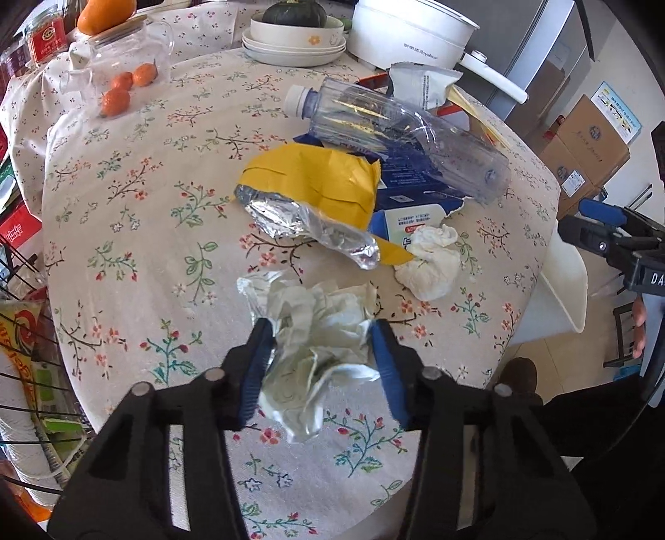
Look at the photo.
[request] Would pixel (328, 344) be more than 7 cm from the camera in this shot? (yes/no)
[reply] Yes
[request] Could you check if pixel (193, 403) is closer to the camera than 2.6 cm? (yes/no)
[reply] No
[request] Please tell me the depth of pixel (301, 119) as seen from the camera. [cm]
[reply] About 24.5 cm from the camera.
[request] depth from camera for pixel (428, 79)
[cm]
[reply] It's 17.5 cm away.
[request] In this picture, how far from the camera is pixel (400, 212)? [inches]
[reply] Its depth is about 6.9 in.
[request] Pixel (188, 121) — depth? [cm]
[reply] That's 21.6 cm.
